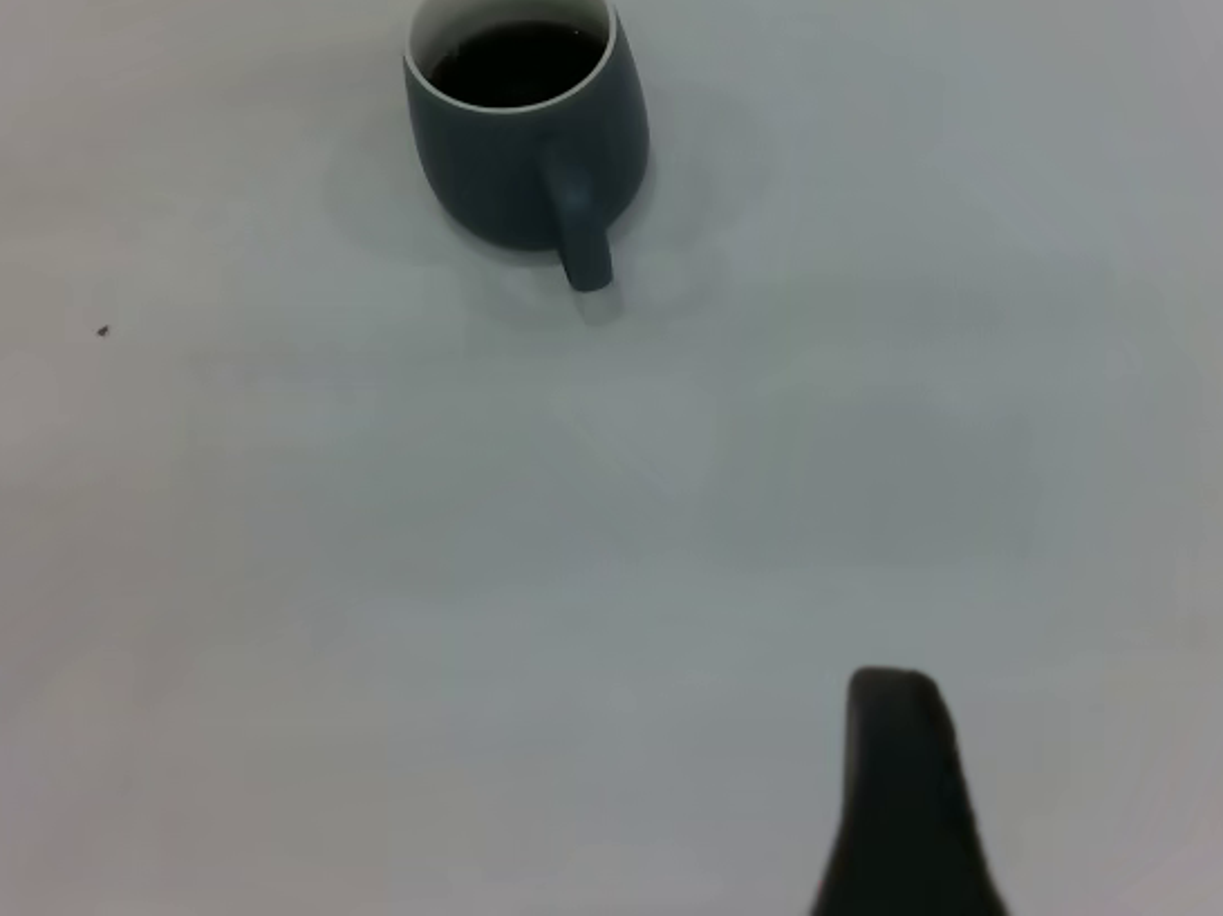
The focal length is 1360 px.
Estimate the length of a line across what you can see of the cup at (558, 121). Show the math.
Actual size ≈ 9.5 cm
Edge pixels: (417, 150), (643, 105)
Apparent size = √((643 − 417)² + (150 − 105)²) = 230 px
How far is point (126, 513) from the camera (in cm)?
51.8
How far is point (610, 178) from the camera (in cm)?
55.9
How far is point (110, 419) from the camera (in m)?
0.538
